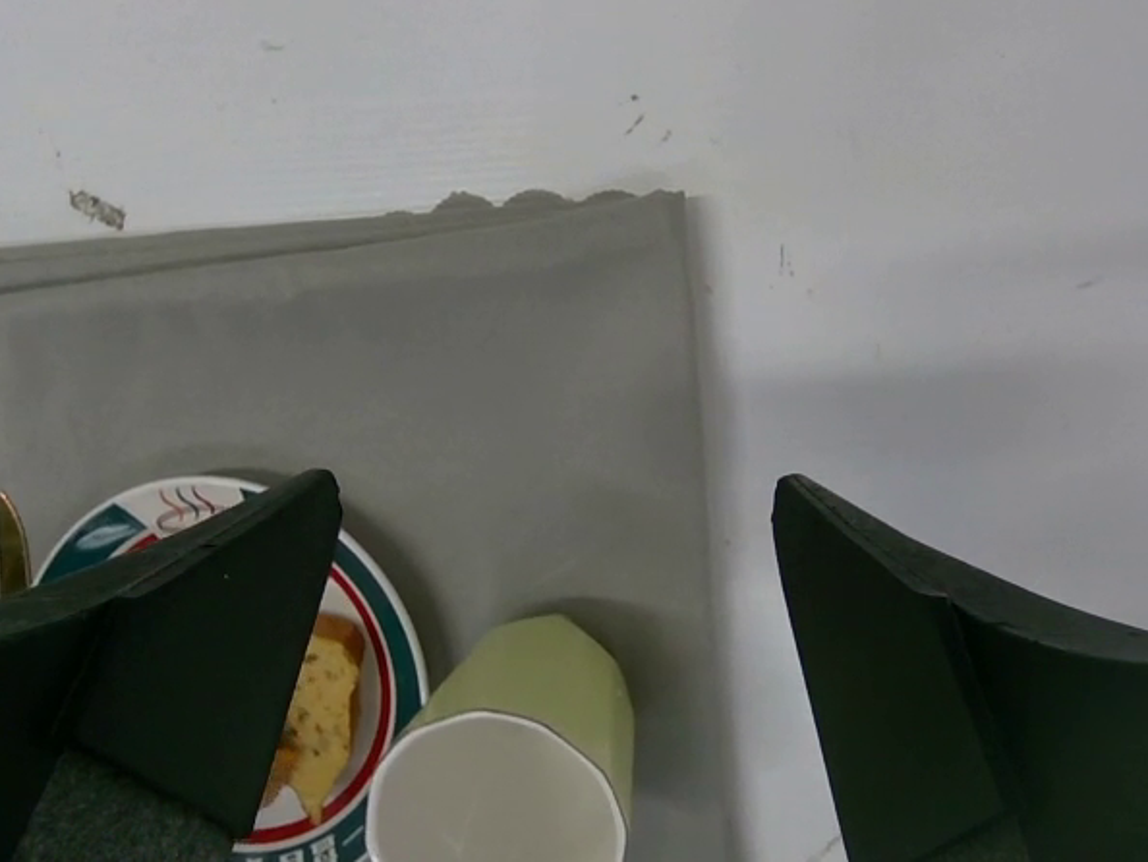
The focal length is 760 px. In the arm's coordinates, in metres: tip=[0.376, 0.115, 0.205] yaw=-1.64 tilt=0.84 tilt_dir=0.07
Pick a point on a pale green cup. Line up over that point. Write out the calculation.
Pale green cup: pixel (511, 770)
Going straight down, the gripper lands at: (633, 419)
Error right in the picture: about -0.029 m
Error up in the picture: about -0.103 m
Picture right, in the arm's axes = (cos(yaw), sin(yaw)) = (cos(-1.64), sin(-1.64)) = (-0.069, -0.998)
Picture up, in the arm's axes = (-sin(yaw), cos(yaw)) = (0.998, -0.069)
Move = error right * picture right + error up * picture up = -0.029 * (-0.069, -0.998) + (-0.103) * (0.998, -0.069) = (-0.101, 0.036) m
Target = tip + move = (0.376, 0.115) + (-0.101, 0.036) = (0.275, 0.151) m
Length of the move = sqrt((-0.101)^2 + 0.036^2) = 0.107 m
Lined up before the move (within 0.02 m)? 0.107 >= 0.02, so no
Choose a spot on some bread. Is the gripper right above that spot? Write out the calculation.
Bread: pixel (321, 725)
Going straight down, the gripper lands at: (633, 419)
Error right in the picture: about -0.131 m
Error up in the picture: about -0.133 m
Picture right, in the arm's axes = (cos(yaw), sin(yaw)) = (cos(-1.64), sin(-1.64)) = (-0.069, -0.998)
Picture up, in the arm's axes = (-sin(yaw), cos(yaw)) = (0.998, -0.069)
Move = error right * picture right + error up * picture up = -0.131 * (-0.069, -0.998) + (-0.133) * (0.998, -0.069) = (-0.124, 0.140) m
Target = tip + move = (0.376, 0.115) + (-0.124, 0.140) = (0.252, 0.255) m
Length of the move = sqrt((-0.124)^2 + 0.140^2) = 0.187 m
Lined up (within 0.02 m)? 0.187 >= 0.02, so no
